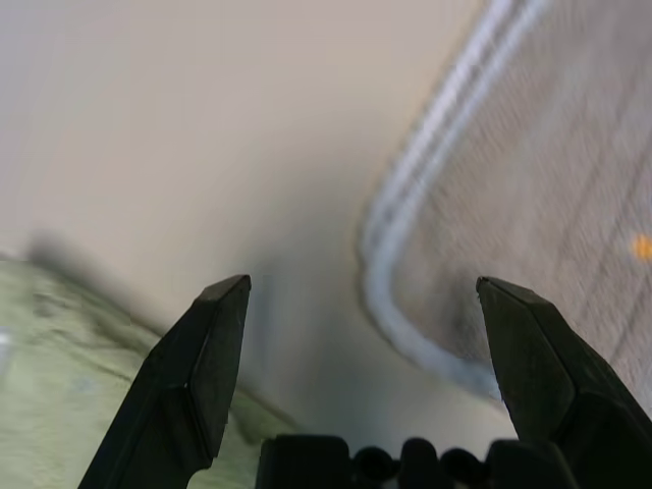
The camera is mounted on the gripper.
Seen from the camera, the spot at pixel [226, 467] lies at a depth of 142 mm.
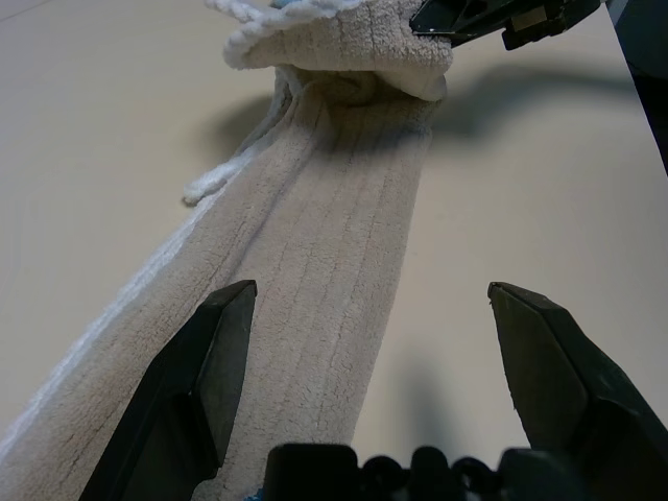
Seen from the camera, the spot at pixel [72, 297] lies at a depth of 174 mm.
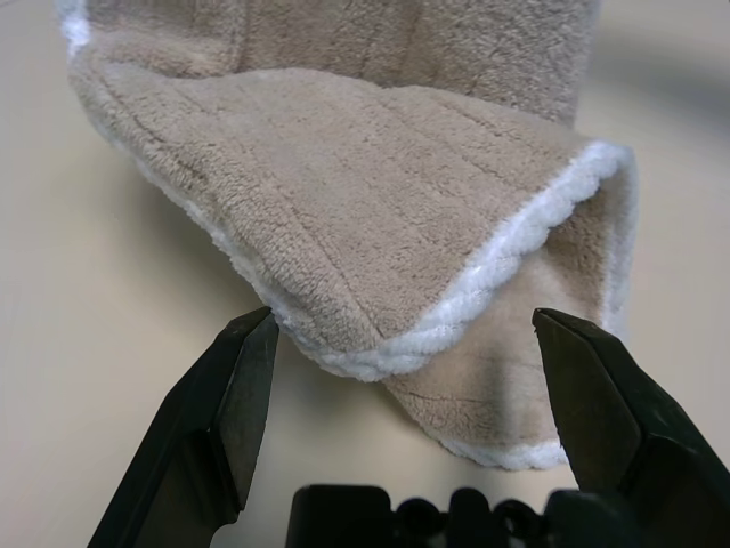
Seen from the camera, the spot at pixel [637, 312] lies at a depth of 183 mm.
